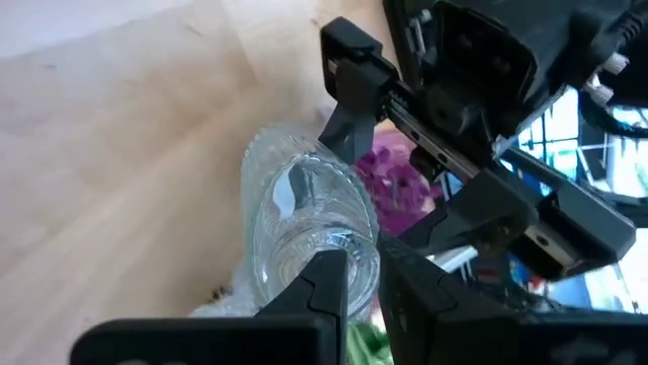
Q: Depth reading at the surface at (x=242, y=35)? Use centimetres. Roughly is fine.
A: 17
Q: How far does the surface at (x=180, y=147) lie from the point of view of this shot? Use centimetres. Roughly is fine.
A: 14
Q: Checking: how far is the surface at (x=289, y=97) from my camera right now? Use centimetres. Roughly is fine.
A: 20
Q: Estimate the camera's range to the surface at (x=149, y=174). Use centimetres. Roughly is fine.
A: 12
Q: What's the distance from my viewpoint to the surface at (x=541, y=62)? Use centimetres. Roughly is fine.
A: 12
